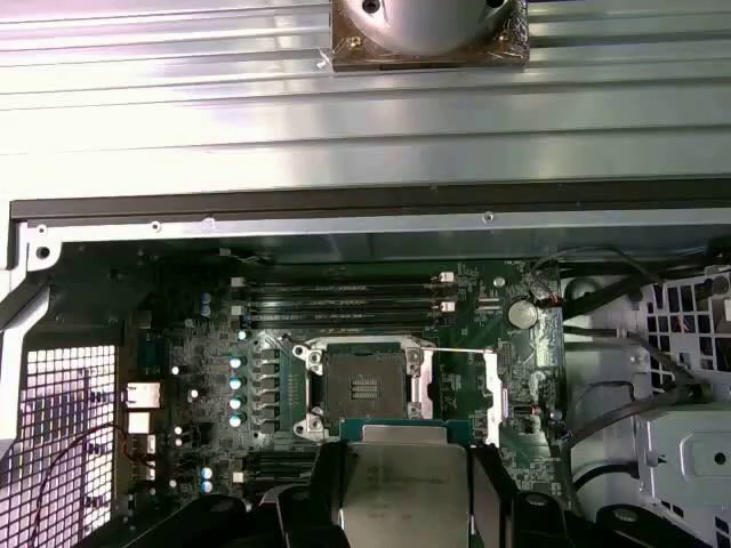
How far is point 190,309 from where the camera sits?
0.336m

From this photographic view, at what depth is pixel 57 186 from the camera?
0.378m

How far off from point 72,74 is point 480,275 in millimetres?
384

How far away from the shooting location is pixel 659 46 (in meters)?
0.358

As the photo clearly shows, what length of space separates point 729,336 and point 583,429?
0.313ft

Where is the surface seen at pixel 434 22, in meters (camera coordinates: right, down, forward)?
(0.052, -0.191, 0.330)

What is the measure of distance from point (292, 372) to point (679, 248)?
279 mm

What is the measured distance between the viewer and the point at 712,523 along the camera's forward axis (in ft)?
0.867

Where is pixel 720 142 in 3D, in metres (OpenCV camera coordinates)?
(0.278, -0.109, 0.348)

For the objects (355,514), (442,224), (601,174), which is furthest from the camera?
(601,174)

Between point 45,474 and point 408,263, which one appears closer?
point 45,474

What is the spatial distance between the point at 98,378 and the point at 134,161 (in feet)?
0.621

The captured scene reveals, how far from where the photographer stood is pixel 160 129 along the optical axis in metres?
0.378

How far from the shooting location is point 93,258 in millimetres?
231

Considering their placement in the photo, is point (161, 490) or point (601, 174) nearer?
point (161, 490)

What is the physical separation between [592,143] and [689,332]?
0.163 metres

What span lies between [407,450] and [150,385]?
0.723 ft

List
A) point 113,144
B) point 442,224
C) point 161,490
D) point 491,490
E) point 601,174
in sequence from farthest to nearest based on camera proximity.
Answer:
point 113,144 > point 601,174 > point 161,490 > point 442,224 > point 491,490

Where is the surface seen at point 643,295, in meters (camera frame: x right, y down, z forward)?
(0.205, 0.009, 0.328)

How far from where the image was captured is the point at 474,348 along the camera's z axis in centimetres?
32.3

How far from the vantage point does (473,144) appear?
0.363 meters

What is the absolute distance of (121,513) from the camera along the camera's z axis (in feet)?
0.972
